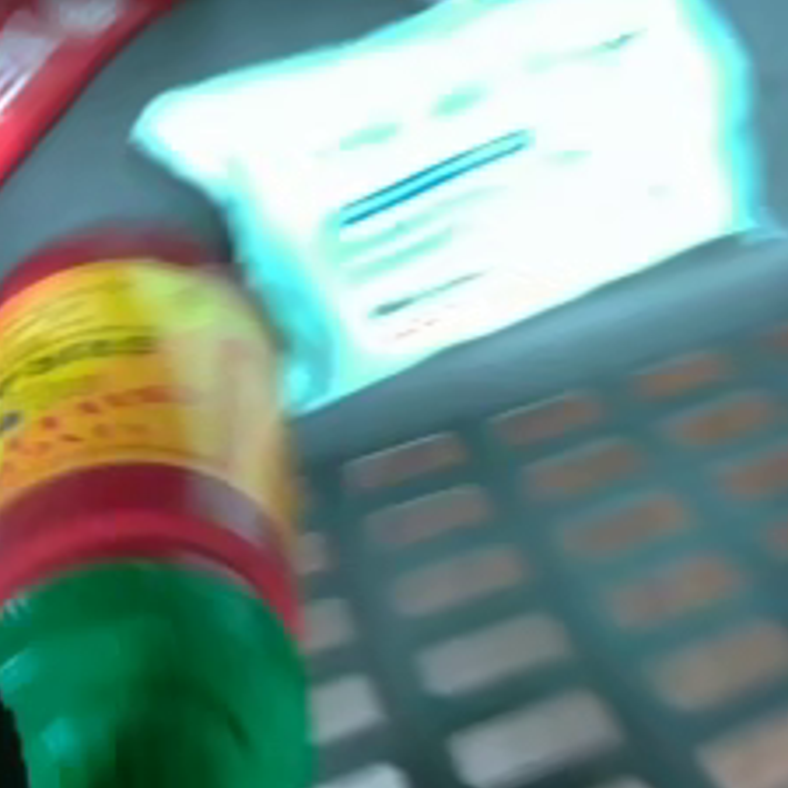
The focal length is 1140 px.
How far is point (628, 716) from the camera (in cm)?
19.1
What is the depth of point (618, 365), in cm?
28.6
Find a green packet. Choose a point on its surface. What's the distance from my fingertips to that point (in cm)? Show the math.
Where the fingertips would meet: at (555, 738), depth ≈ 9.5 cm
Green packet: at (481, 159), depth ≈ 24.4 cm
Ahead = object depth - fingertip depth = 24.4 - 9.5 = 14.9 cm
Right of the fingertips ≈ -1.7 cm
Down from the fingertips ≈ -7.2 cm
Distance = sqrt(ahead^2 + right^2 + down^2) = sqrt(14.9^2 + (-1.7)^2 + (-7.2)^2) = 16.6 cm
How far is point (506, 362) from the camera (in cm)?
28.3
